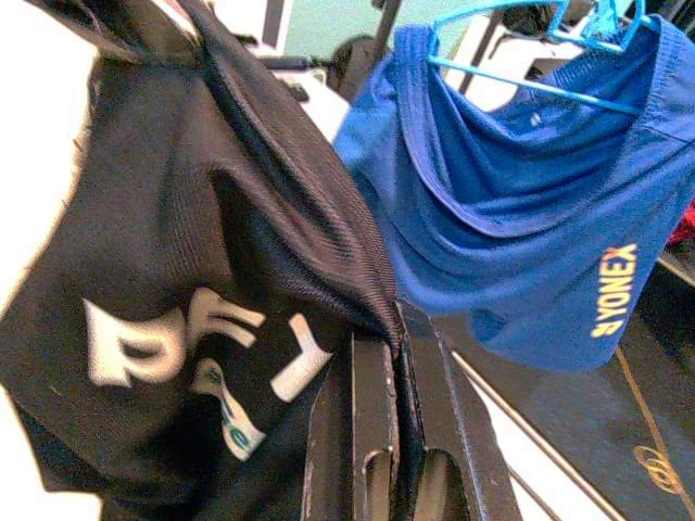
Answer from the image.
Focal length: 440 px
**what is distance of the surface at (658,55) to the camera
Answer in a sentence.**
It's roughly 32.2 cm from the lens.

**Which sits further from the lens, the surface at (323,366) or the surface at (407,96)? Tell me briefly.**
The surface at (407,96).

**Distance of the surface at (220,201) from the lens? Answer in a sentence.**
It's 10.0 cm away.

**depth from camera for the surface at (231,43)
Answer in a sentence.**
That's 9.9 cm.

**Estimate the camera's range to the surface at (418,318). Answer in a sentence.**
The camera is 9.3 cm from the surface at (418,318).

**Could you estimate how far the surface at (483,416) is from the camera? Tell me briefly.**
About 7.1 cm from the camera.

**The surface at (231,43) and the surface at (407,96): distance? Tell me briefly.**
About 27.1 cm, straight-line.

